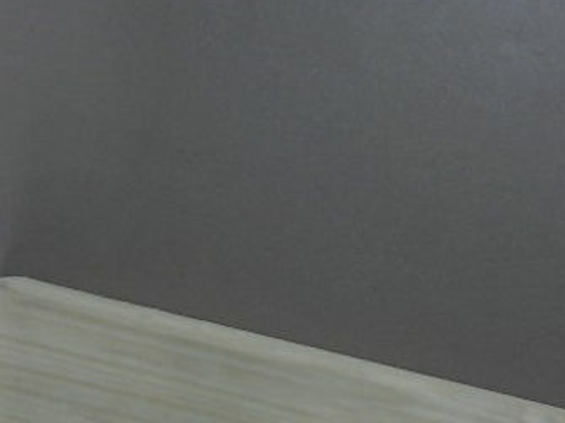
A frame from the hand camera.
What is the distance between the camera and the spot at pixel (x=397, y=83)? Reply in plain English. The distance between the lens and the spot at pixel (x=397, y=83) is 22.0 centimeters.
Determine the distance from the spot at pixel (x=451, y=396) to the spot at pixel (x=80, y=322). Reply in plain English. Measured in 3D, the distance from the spot at pixel (x=451, y=396) to the spot at pixel (x=80, y=322) is 9.6 centimeters.
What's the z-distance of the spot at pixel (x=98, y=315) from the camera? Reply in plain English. Measured from the camera, the spot at pixel (x=98, y=315) is 20.2 centimeters away.
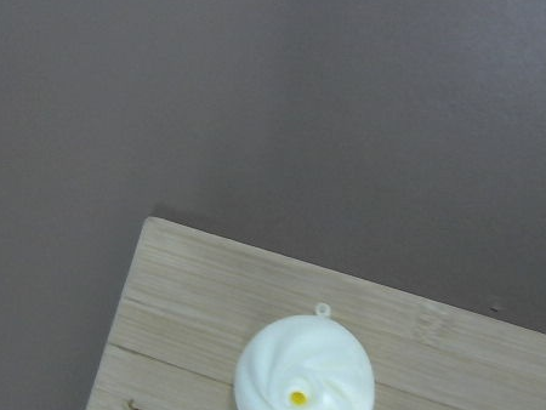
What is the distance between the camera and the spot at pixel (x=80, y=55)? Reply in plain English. The distance between the lens and the spot at pixel (x=80, y=55) is 31.2 centimeters.
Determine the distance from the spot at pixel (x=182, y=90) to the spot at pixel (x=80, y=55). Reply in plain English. Measured in 3D, the distance from the spot at pixel (x=182, y=90) to the spot at pixel (x=80, y=55) is 6.1 centimeters.
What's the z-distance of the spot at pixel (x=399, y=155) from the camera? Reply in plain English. Measured from the camera, the spot at pixel (x=399, y=155) is 27.4 centimeters away.
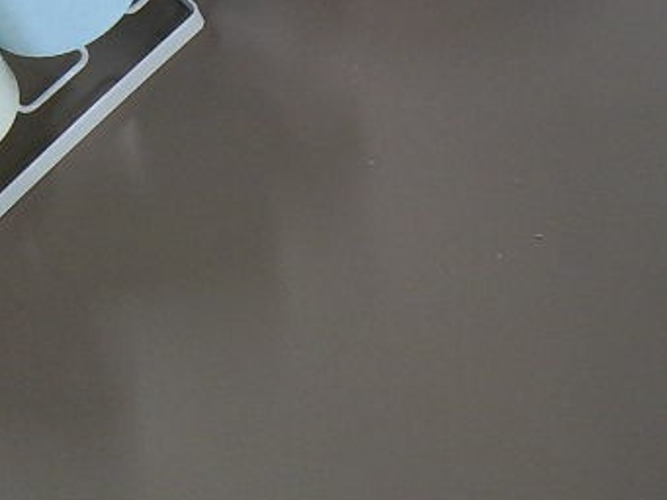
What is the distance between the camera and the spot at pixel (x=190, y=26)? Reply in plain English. The distance between the lens and the spot at pixel (x=190, y=26) is 49.2 centimeters.
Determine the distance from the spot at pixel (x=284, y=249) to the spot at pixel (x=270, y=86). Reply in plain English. Measured in 3D, the distance from the spot at pixel (x=284, y=249) to the spot at pixel (x=270, y=86) is 8.9 centimeters.
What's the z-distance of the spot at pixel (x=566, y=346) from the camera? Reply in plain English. Measured from the camera, the spot at pixel (x=566, y=346) is 42.0 centimeters away.
